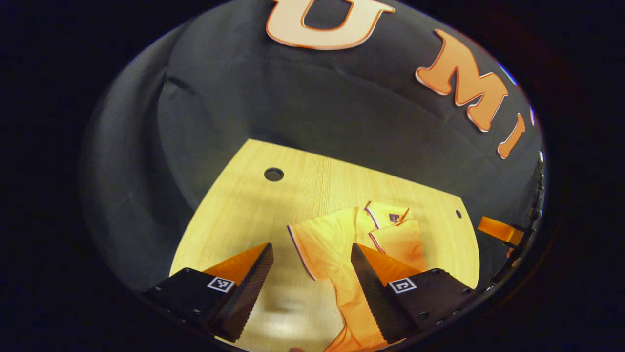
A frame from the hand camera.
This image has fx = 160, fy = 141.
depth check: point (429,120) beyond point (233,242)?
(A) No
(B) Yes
(B)
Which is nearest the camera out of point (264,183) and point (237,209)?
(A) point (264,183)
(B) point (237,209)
(B)
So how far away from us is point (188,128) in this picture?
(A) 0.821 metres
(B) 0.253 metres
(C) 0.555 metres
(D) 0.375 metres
(D)
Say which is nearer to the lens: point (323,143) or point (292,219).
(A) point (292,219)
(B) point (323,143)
(A)
